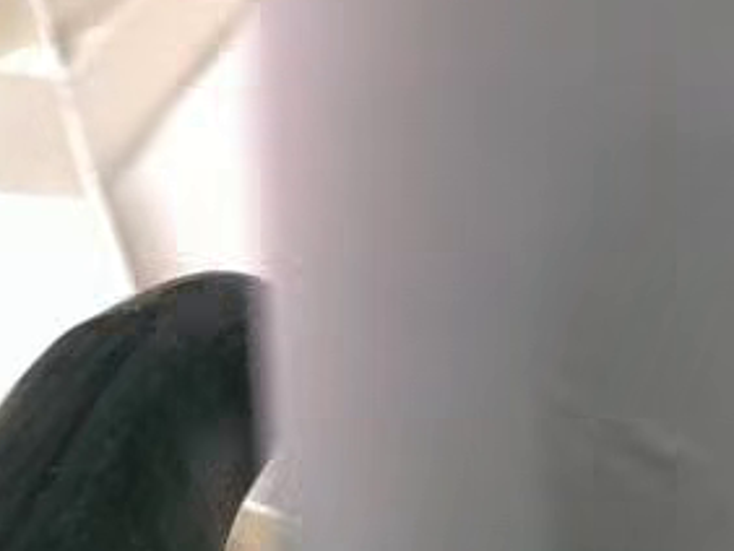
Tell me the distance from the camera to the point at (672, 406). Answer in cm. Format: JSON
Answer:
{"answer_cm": 6.4}
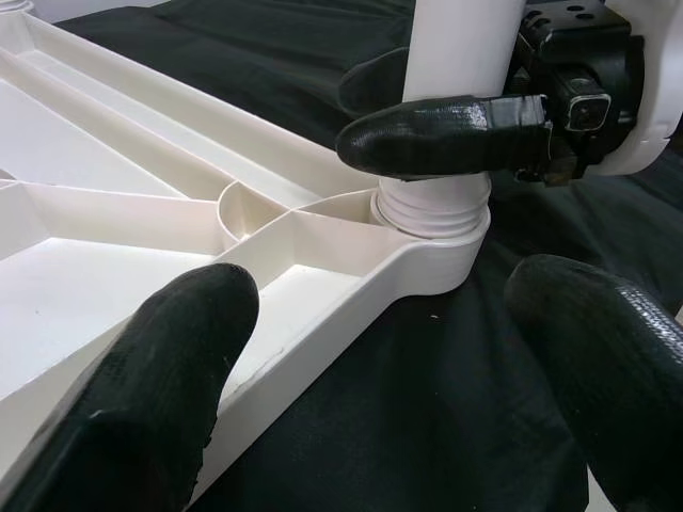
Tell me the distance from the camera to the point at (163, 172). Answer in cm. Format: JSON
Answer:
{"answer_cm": 24.1}
